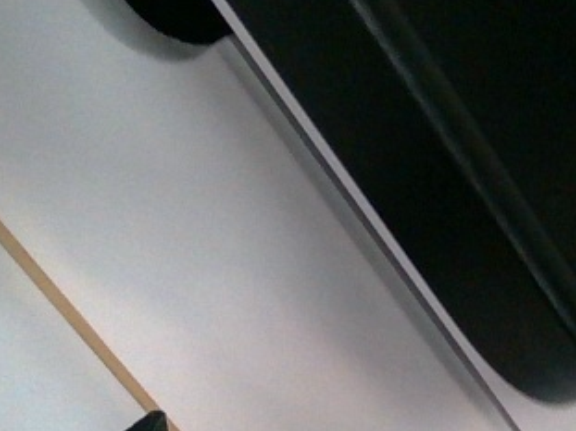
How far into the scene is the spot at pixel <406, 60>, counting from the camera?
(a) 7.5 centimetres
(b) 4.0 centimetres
(a)

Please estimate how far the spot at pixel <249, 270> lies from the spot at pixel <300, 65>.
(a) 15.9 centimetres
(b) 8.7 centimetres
(b)

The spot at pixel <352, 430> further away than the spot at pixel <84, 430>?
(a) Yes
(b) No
(b)

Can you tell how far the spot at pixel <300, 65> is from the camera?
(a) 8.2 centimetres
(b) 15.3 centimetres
(a)

